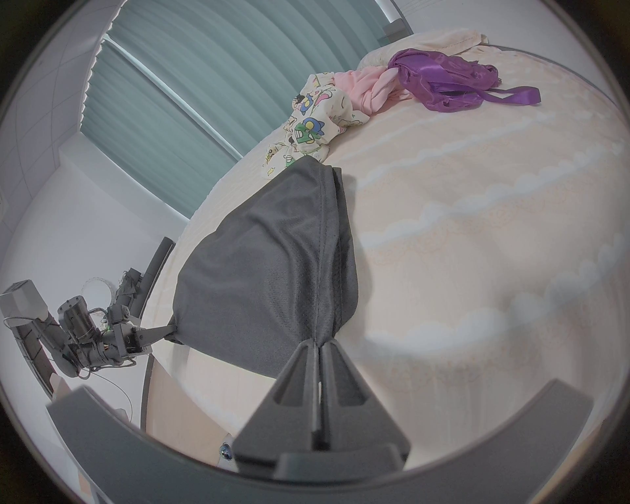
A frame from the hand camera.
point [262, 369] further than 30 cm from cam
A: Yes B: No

B

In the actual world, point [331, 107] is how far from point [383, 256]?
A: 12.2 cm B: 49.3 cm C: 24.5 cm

C

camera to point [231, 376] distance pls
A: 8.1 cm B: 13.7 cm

B

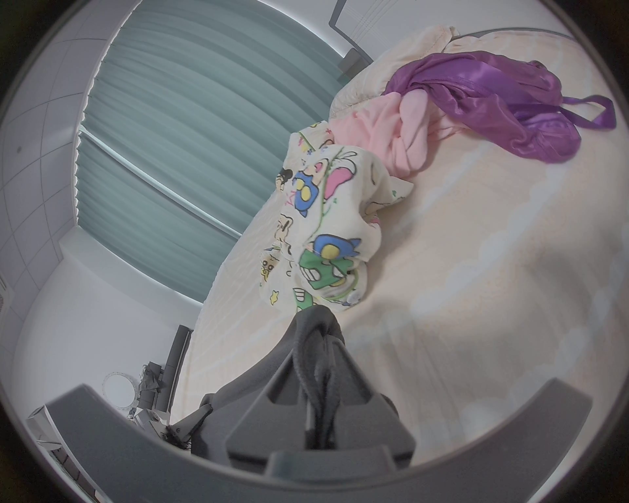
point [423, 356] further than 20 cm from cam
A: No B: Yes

A

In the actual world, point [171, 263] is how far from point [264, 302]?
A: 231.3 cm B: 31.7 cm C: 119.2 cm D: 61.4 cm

A

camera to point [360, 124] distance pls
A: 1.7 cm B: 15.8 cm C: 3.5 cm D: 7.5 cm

B

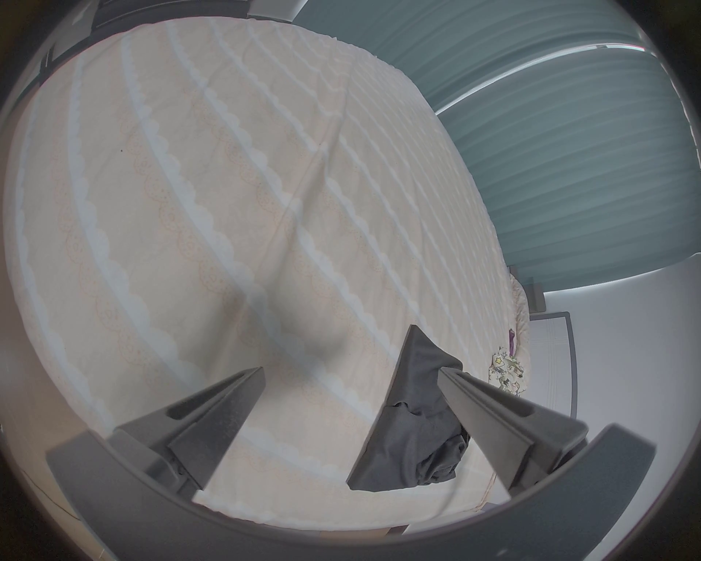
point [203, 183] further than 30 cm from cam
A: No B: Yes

A

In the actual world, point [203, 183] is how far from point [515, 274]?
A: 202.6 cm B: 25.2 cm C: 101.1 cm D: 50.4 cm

A

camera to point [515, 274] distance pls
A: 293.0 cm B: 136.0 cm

B

